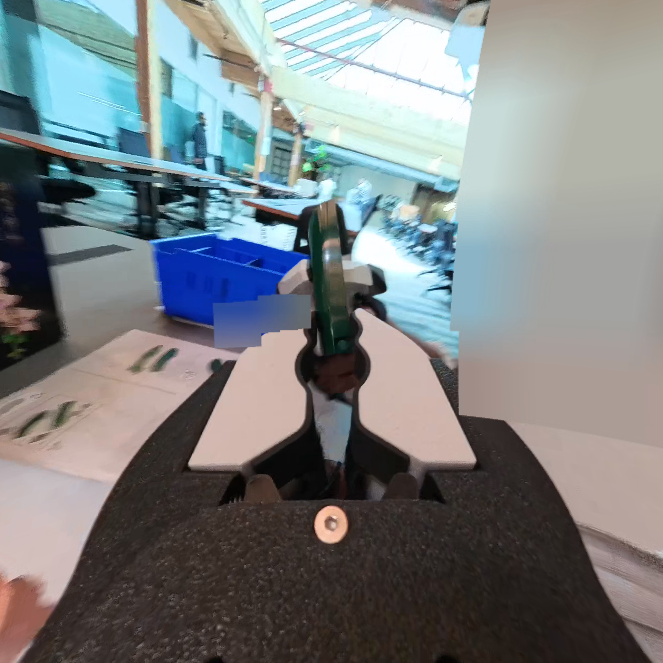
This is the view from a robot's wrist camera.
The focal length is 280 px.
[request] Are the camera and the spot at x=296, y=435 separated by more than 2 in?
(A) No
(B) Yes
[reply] B
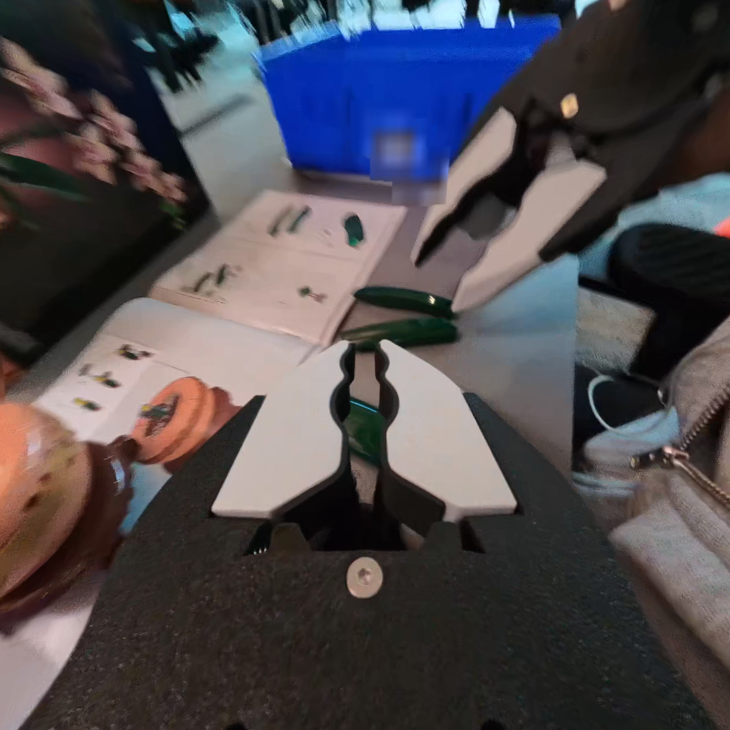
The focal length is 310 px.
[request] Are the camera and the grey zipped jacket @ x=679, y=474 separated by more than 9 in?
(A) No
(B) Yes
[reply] A
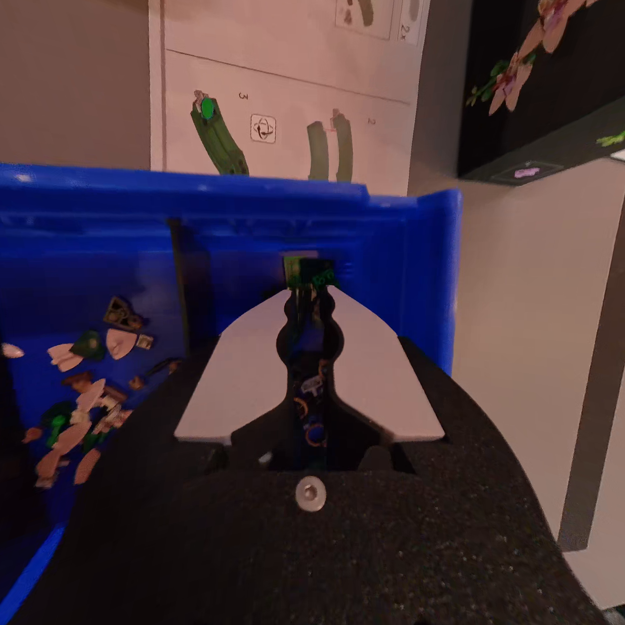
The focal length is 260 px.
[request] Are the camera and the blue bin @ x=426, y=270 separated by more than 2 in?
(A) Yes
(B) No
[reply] A
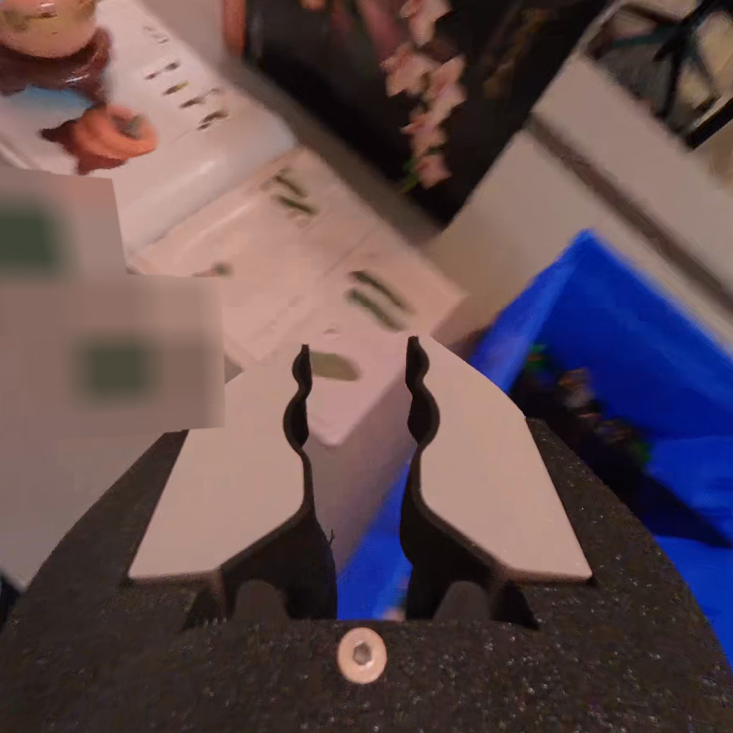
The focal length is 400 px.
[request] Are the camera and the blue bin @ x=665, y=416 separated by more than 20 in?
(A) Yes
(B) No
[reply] B
